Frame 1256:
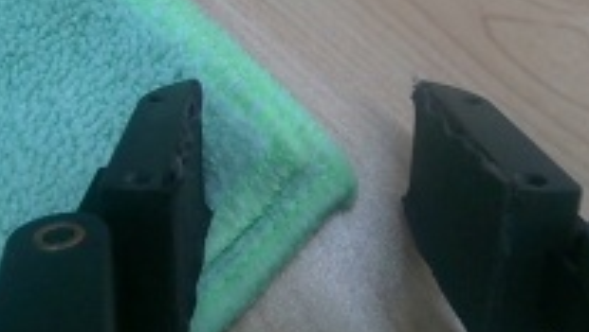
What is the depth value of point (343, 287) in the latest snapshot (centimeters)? Close to 10.9 cm.
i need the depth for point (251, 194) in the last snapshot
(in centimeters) About 9.2 cm from the camera.
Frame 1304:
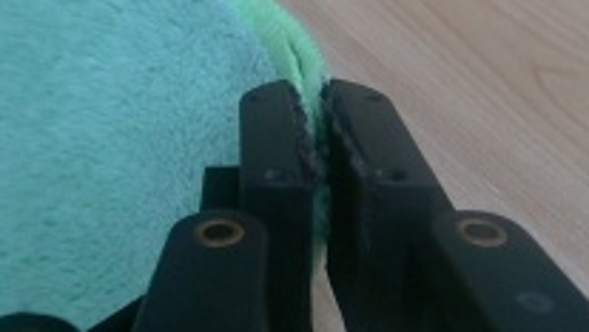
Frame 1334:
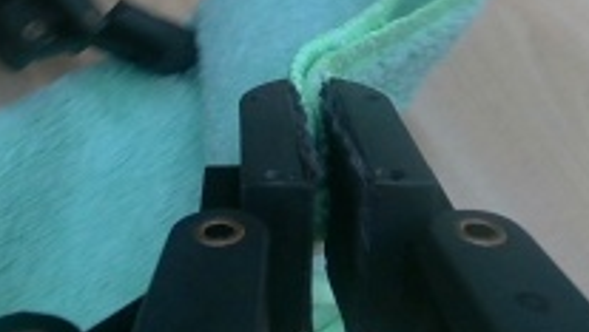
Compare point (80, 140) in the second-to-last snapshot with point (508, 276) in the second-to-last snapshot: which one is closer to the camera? Should be point (508, 276) in the second-to-last snapshot.
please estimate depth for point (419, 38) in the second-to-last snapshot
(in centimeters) Close to 16.3 cm.
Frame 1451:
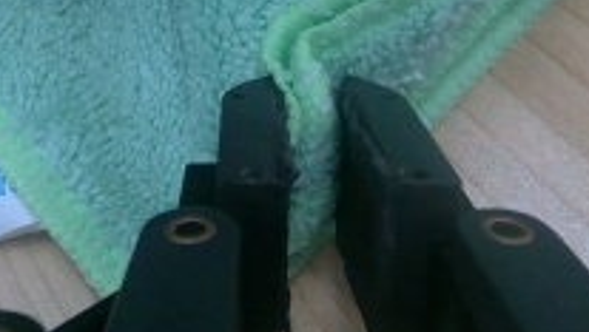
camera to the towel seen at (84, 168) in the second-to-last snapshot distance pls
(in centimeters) Around 21.4 cm.
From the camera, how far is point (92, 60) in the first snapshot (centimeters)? I'd estimate 9.8 cm.
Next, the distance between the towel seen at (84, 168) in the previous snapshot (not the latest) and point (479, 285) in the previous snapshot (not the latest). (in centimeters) Approximately 17.7 cm.
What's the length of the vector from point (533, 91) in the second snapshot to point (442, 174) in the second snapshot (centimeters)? It's about 3.3 cm.
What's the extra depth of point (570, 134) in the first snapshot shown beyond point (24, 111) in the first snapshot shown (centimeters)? Point (570, 134) in the first snapshot shown sits 2.2 cm further back.
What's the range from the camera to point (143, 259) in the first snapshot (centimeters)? Roughly 6.9 cm from the viewpoint.
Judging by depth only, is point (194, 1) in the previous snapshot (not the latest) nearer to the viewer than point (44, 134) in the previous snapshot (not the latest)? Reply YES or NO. NO
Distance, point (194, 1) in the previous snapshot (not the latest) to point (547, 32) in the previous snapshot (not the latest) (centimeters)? Around 14.2 cm, point to point.
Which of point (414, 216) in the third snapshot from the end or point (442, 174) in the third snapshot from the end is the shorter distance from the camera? Point (414, 216) in the third snapshot from the end is in front.
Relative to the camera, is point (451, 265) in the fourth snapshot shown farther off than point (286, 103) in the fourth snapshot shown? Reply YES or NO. NO
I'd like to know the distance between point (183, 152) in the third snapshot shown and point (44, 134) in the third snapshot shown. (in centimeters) It's about 5.0 cm.
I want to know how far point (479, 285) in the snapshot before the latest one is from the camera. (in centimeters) Somewhere near 6.4 cm.
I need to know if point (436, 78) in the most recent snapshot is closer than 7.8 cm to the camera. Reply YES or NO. NO
